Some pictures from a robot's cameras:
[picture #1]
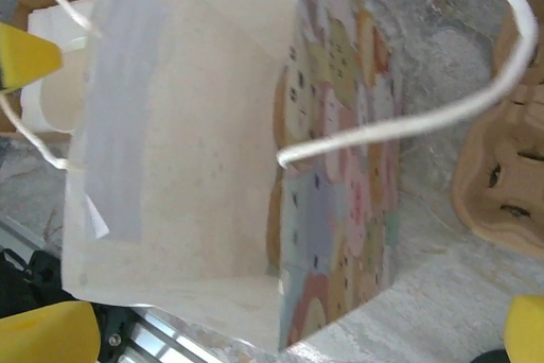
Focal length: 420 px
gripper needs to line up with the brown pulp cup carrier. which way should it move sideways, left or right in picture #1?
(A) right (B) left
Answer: A
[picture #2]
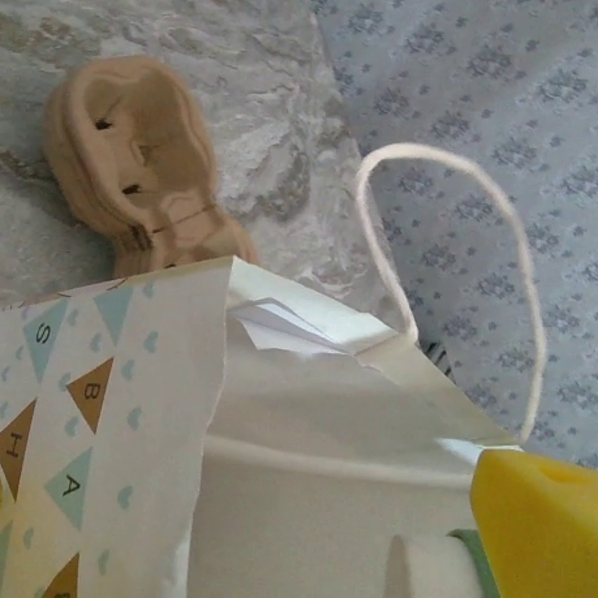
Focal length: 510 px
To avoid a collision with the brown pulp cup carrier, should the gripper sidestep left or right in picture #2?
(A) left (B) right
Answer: B
